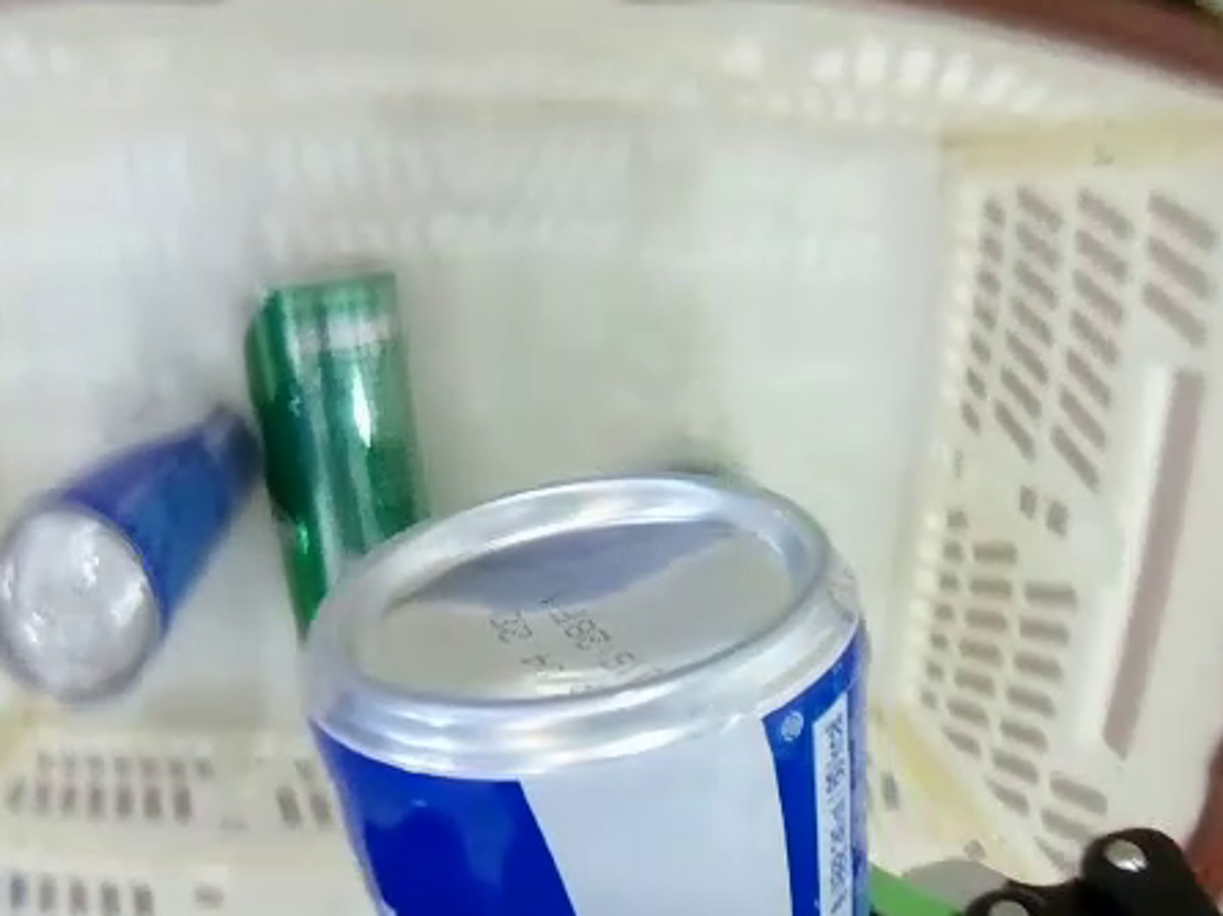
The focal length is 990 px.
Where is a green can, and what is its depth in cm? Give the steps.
Pixel: (335, 434)
Edges: (265, 462), (411, 441)
Span in the image = √((411 - 265)² + (462 - 441)²) = 148 px
Physical span ≈ 4.8 cm
Depth = focal length × physical span / span in the image = 990 × 4.8 / 148 = 32.1 cm
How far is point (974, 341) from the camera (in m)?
0.325
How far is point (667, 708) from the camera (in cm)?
8.2
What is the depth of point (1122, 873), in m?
0.102
